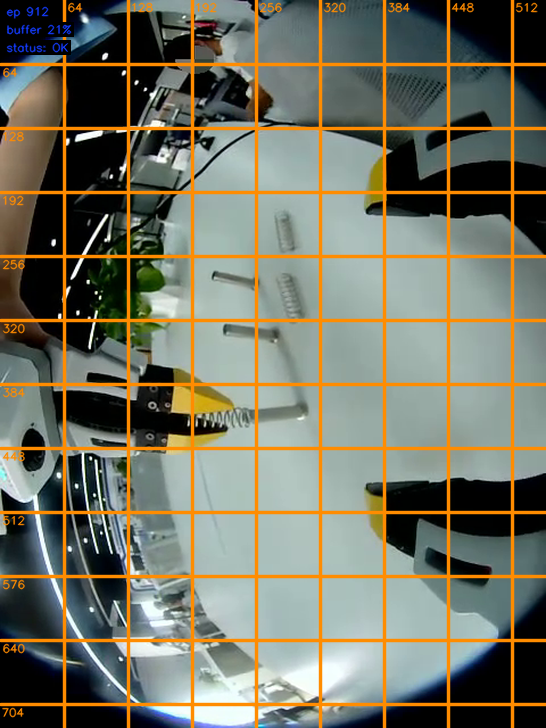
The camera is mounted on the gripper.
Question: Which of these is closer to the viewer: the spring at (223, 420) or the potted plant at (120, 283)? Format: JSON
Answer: {"result": "spring"}

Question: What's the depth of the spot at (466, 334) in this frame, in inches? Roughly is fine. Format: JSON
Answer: {"result_in": 4}

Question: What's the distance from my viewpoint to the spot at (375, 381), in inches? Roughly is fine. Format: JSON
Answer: {"result_in": 6}

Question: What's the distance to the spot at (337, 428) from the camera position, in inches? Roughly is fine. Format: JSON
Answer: {"result_in": 7}

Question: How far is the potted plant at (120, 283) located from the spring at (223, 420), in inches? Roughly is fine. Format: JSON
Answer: {"result_in": 23}

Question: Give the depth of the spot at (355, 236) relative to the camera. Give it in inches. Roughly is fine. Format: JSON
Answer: {"result_in": 7}

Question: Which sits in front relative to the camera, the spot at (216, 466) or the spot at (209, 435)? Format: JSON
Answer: {"result": "spot at (209, 435)"}

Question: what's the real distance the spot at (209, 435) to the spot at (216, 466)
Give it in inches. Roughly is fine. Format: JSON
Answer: {"result_in": 11}

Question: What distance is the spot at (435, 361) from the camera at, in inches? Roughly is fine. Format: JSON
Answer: {"result_in": 5}

